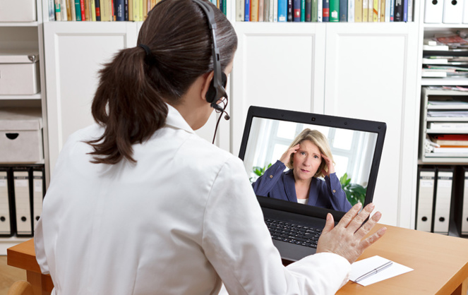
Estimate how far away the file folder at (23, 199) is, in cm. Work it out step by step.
Edges: (21, 171), (24, 235)
Actual size: about 34.2 cm
Size in pixels = sqrt((24 - 21)^2 + (235 - 171)^2) = 64 px
Focal length: about 540 px
Depth = focal length * actual size / size in pixels = 540 * 34.2 / 64 = 288.6 cm
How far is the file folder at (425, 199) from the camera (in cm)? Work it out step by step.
Edges: (426, 168), (423, 231)
Actual size: about 33.5 cm
Size in pixels = sqrt((426 - 423)^2 + (231 - 168)^2) = 63 px
Depth = focal length * actual size / size in pixels = 540 * 33.5 / 63 = 287.1 cm
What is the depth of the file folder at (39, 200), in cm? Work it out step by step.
Edges: (36, 168), (35, 224)
Actual size: about 29.3 cm
Size in pixels = sqrt((36 - 35)^2 + (224 - 168)^2) = 56 px
Depth = focal length * actual size / size in pixels = 540 * 29.3 / 56 = 282.5 cm
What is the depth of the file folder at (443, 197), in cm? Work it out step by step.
Edges: (445, 169), (440, 233)
Actual size: about 33.8 cm
Size in pixels = sqrt((445 - 440)^2 + (233 - 169)^2) = 64 px
Depth = focal length * actual size / size in pixels = 540 * 33.8 / 64 = 285.2 cm
